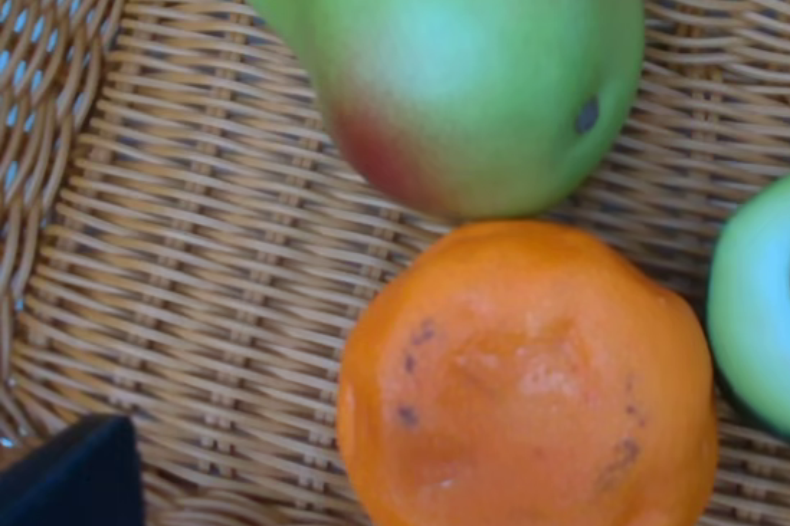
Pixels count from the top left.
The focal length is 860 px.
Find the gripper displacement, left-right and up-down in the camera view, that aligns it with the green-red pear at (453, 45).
left 0.5 cm and up 4.9 cm
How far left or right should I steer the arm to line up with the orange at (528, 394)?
right 0.7 cm
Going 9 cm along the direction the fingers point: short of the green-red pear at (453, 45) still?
no
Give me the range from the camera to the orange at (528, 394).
14.8 cm
